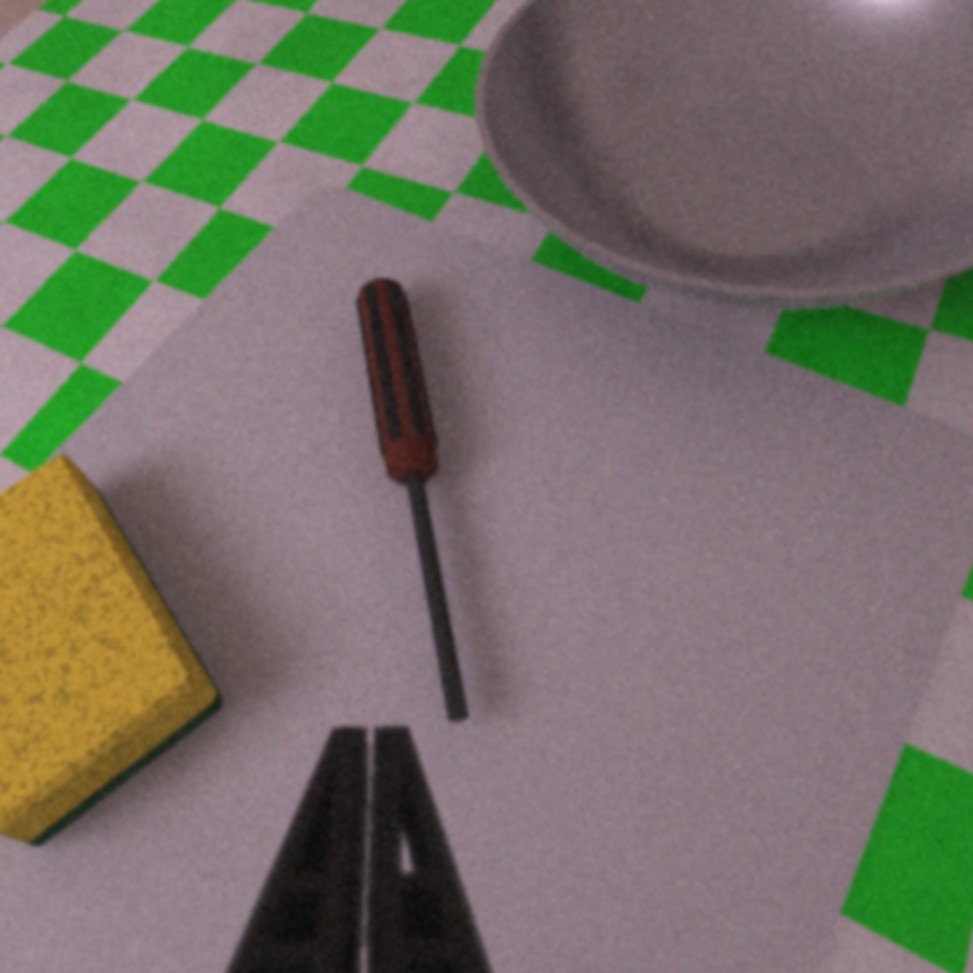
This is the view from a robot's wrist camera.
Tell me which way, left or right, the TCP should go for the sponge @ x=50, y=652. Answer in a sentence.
Relative to the end effector, the sponge @ x=50, y=652 falls on the left.

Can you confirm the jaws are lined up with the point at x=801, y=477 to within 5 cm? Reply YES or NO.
NO.

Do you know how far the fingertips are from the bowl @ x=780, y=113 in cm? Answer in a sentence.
The bowl @ x=780, y=113 lies roughly 31 cm from the fingertips.

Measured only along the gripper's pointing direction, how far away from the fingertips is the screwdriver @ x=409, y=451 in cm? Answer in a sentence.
Along the gripper's pointing direction, the screwdriver @ x=409, y=451 lies ahead of the fingertips by 15 cm.

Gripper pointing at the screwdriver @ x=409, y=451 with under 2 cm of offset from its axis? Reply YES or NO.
YES.

